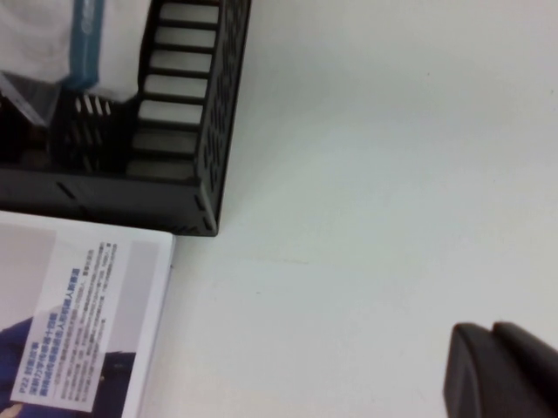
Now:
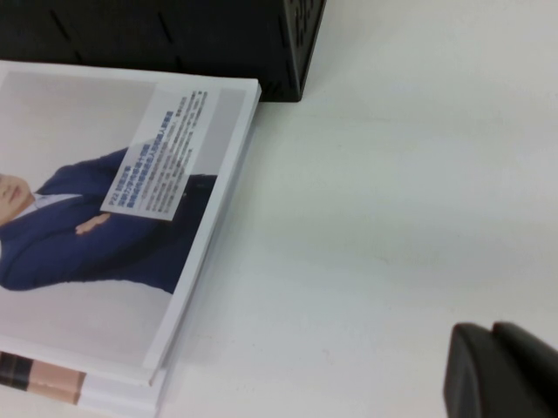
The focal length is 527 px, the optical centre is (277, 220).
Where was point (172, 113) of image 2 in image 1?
[78, 271]
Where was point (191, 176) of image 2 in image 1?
[107, 354]
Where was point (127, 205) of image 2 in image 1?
[40, 392]
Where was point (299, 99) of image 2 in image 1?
[215, 235]
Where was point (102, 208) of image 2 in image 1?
[12, 397]
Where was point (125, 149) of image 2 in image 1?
[30, 319]
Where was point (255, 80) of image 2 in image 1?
[169, 233]
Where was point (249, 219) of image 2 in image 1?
[172, 387]
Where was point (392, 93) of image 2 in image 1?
[309, 229]
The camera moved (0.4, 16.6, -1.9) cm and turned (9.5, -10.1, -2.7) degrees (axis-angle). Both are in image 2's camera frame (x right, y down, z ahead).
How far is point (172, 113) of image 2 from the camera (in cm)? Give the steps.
Same point in image 1: (78, 271)
Lens distortion: small
Without the rotation = (78, 271) rotated by (-9.5, 10.1, 2.7) degrees = (171, 350)
Parallax in y = 350 − 113 = 237 px
Pixels from centre = 350 − 220 = 130 px
Depth = (focal length × move down − pixels from centre × move ahead) / parallax = (527 × 16.6 − 130 × (-1.9)) / 237 = (8748.2 − (-247)) / 237 = 8995.2 / 237 = 38.0 cm
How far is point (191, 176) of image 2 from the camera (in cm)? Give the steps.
Same point in image 1: (107, 354)
Lens distortion: small
Without the rotation = (107, 354) rotated by (-9.5, 10.1, 2.7) degrees = (190, 438)
Parallax in y = 438 − 176 = 262 px
Pixels from centre = 438 − 220 = 218 px
Depth = (focal length × move down − pixels from centre × move ahead) / parallax = (527 × 16.6 − 218 × (-1.9)) / 262 = (8748.2 − (-414.2)) / 262 = 9162.4 / 262 = 35.0 cm
